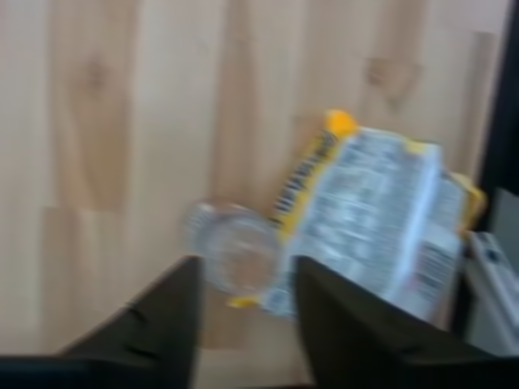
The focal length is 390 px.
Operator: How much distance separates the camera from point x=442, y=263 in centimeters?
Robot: About 22.9 centimetres
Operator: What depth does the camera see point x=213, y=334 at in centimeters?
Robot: About 23.7 centimetres
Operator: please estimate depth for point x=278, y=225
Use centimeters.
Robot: About 21.7 centimetres
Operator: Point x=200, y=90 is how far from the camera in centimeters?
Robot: About 21.2 centimetres
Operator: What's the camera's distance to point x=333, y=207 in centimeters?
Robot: About 21.9 centimetres
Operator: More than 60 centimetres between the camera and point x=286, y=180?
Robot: No
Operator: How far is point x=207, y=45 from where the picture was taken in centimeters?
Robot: About 21.0 centimetres
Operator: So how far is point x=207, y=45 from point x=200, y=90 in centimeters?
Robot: About 2.4 centimetres
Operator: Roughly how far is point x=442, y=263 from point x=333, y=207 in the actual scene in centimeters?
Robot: About 6.9 centimetres
